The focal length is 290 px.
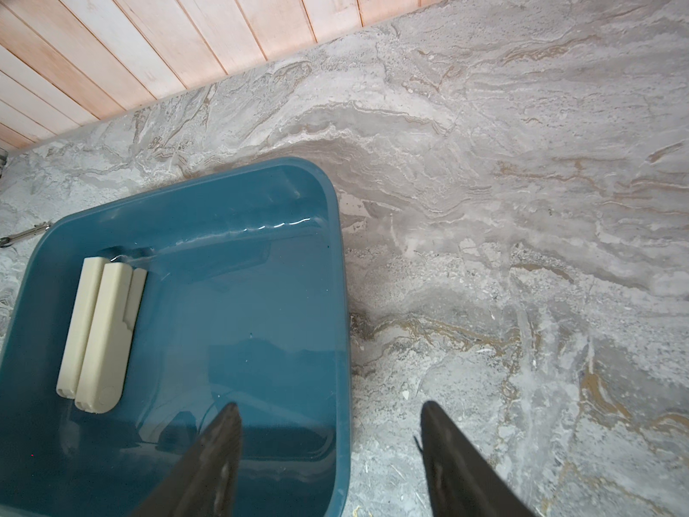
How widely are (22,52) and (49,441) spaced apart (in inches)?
18.94

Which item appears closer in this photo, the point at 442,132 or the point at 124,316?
the point at 442,132

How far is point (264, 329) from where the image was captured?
272 millimetres

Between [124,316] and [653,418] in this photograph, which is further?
[124,316]

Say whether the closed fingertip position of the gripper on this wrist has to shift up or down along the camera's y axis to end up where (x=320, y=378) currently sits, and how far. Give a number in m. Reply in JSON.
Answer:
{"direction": "down", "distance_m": 0.046}

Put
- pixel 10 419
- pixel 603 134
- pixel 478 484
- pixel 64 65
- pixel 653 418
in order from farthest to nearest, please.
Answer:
pixel 64 65, pixel 10 419, pixel 603 134, pixel 653 418, pixel 478 484

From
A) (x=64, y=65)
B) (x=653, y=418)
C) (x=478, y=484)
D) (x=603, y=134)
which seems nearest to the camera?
(x=478, y=484)

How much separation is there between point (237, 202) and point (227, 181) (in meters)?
0.026

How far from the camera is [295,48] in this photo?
0.373m

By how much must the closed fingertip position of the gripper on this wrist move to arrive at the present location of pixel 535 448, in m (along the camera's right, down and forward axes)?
(0.128, 0.067, 0.102)

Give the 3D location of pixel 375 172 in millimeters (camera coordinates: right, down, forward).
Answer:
(29, -79, 283)

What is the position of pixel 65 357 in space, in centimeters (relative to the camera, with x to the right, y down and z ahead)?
(-29.0, 9.6, 28.8)

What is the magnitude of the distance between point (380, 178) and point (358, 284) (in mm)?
99

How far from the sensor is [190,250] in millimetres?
322

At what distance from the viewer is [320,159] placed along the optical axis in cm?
30.9

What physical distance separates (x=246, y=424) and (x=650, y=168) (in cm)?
36.8

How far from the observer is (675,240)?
8.04 inches

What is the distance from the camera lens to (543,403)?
20.2 cm

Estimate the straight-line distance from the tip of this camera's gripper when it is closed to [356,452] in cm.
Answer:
15.9

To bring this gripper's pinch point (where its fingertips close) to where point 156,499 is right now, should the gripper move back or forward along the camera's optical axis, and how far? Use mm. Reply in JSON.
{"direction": "back", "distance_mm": 37}

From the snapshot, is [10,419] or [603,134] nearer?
[603,134]

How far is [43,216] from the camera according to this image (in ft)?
1.470

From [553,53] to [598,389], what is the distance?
25.8 cm

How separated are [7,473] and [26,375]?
7.7cm

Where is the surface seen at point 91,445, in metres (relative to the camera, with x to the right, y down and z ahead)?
(-0.256, 0.176, 0.282)

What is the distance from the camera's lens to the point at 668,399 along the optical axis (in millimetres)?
186

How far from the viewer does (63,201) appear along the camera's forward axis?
1.457 ft
